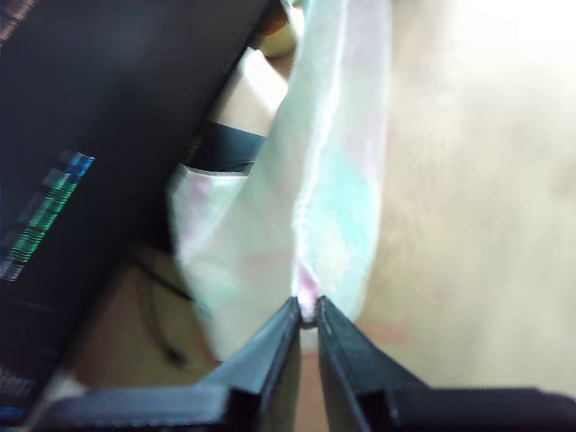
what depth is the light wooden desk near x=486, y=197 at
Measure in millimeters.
Approx. 416 mm.

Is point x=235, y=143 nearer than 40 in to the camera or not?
Yes.

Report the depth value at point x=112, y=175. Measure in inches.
Approx. 13.9 in.

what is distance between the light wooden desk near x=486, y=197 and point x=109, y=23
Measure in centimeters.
Approx. 37.6 cm.

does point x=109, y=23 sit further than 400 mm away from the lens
No.

